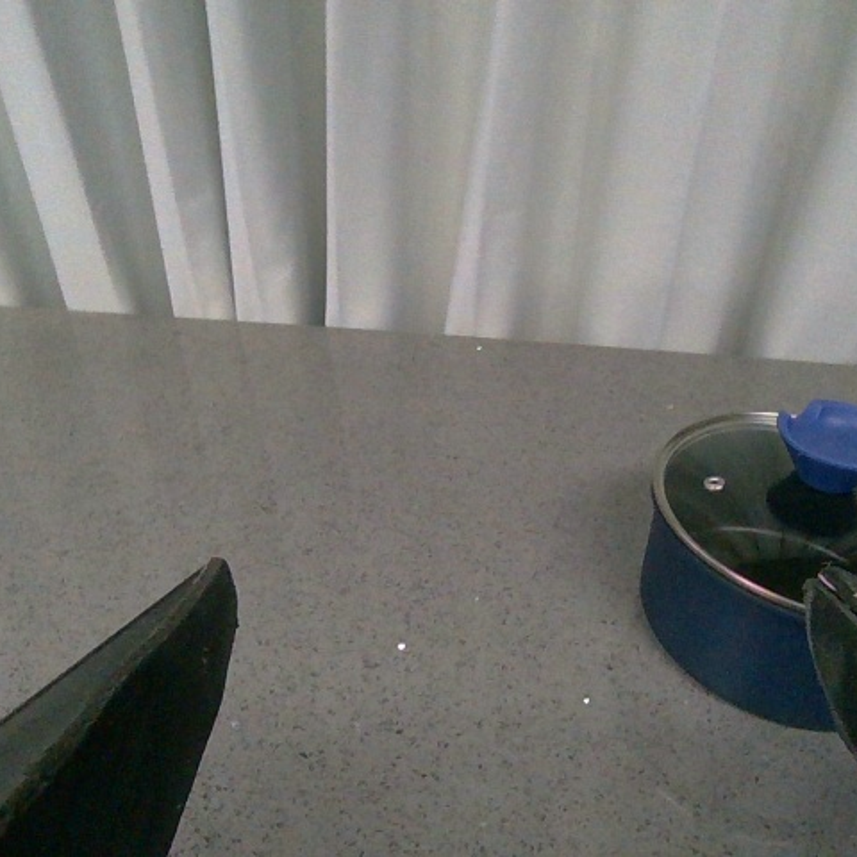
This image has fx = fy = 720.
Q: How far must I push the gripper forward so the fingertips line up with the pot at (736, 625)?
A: 17.5 centimetres
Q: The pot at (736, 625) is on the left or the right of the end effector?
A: right
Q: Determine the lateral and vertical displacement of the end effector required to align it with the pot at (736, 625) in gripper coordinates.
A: right: 13.1 centimetres, down: 18.0 centimetres
